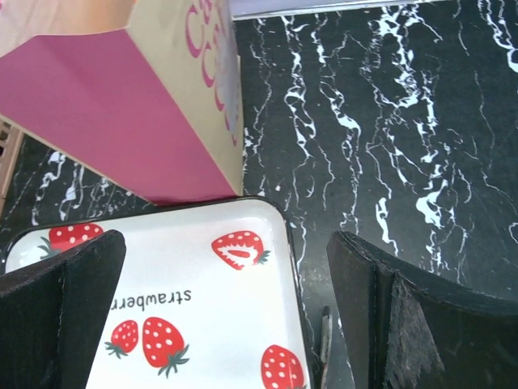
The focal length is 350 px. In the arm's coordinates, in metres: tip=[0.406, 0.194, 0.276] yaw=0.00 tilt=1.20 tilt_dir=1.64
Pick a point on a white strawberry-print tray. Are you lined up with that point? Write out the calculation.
White strawberry-print tray: at (204, 330)
Going straight down, the gripper lands at: (268, 285)
Offset right in the picture ≈ -0.073 m
Offset up in the picture ≈ -0.047 m
Picture right, in the arm's axes = (cos(yaw), sin(yaw)) = (cos(0.00), sin(0.00)) = (1.000, 0.000)
Picture up, in the arm's axes = (-sin(yaw), cos(yaw)) = (0.000, 1.000)
Move = offset right * picture right + offset up * picture up = -0.073 * (1.000, 0.000) + (-0.047) * (0.000, 1.000) = (-0.073, -0.047) m
New position = tip + move = (0.406, 0.194) + (-0.073, -0.047) = (0.333, 0.147) m
Distance to move = sqrt((-0.073)^2 + (-0.047)^2) = 0.087 m
Lined up (within 0.02 m)? 0.087 >= 0.02, so no
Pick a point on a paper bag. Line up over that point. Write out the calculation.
Paper bag: at (108, 73)
Going straight down, the gripper lands at: (268, 285)
Offset right in the picture ≈ -0.069 m
Offset up in the picture ≈ 0.099 m
Picture right, in the arm's axes = (cos(yaw), sin(yaw)) = (cos(0.00), sin(0.00)) = (1.000, 0.000)
Picture up, in the arm's axes = (-sin(yaw), cos(yaw)) = (0.000, 1.000)
Move = offset right * picture right + offset up * picture up = -0.069 * (1.000, 0.000) + 0.099 * (0.000, 1.000) = (-0.069, 0.099) m
New position = tip + move = (0.406, 0.194) + (-0.069, 0.099) = (0.337, 0.293) m
Distance to move = sqrt((-0.069)^2 + 0.099^2) = 0.121 m
Lined up already (within 0.02 m)? 0.121 >= 0.02, so no
